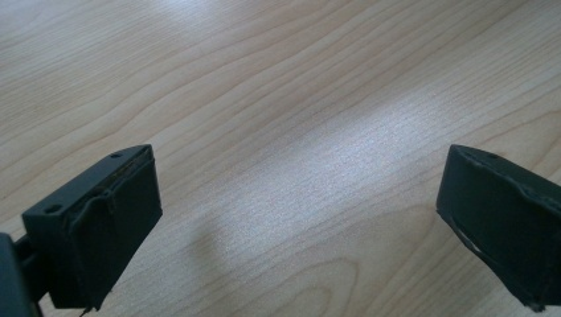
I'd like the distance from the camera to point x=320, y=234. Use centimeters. 11.0cm.
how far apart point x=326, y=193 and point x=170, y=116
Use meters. 0.085m.
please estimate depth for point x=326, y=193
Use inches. 4.6in.
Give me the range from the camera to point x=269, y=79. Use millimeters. 148mm.
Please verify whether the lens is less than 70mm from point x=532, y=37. Nope.
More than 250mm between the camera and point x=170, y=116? Nope.
